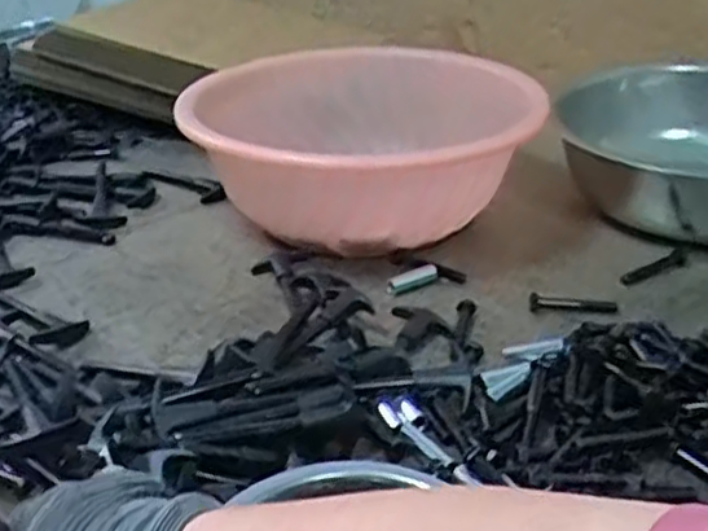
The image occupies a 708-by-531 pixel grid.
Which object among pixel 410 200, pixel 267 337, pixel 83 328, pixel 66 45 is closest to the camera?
pixel 267 337

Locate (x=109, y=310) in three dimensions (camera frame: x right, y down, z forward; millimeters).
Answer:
(-231, 42, 809)

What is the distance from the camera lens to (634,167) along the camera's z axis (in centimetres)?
89.3

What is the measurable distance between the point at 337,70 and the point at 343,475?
0.656m

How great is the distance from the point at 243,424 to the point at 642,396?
28.3 cm

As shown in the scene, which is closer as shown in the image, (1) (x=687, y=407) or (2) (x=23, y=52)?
(1) (x=687, y=407)

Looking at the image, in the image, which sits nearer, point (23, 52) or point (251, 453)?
point (251, 453)

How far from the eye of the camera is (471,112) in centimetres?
110.5

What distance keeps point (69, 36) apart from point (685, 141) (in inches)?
32.66

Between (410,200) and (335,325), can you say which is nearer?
(335,325)

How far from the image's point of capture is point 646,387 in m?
0.631

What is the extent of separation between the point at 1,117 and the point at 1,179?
0.264 meters

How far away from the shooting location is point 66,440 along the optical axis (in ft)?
1.977

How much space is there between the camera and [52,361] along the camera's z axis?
71.8 cm

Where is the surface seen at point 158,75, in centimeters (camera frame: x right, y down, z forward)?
(-26.1, -25.3, 114.9)

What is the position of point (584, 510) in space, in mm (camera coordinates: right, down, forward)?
(83, 88, 313)

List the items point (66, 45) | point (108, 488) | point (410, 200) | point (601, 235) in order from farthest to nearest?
point (66, 45) > point (601, 235) > point (410, 200) > point (108, 488)

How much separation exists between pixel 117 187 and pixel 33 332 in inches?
12.04

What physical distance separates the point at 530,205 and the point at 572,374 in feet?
1.313

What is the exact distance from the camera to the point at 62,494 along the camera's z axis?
42.0cm

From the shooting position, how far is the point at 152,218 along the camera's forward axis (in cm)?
98.4

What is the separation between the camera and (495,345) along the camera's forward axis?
75.4 cm

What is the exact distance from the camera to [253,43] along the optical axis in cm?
134.8
